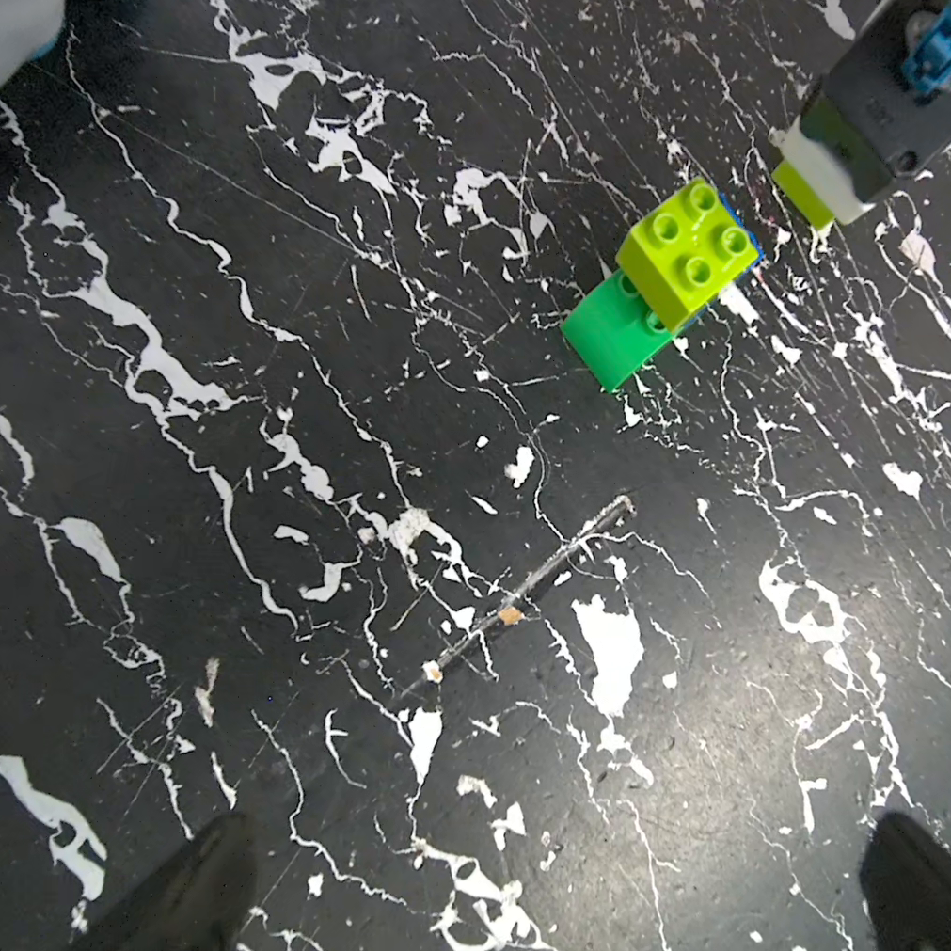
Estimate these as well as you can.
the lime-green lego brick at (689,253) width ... 4 centimetres
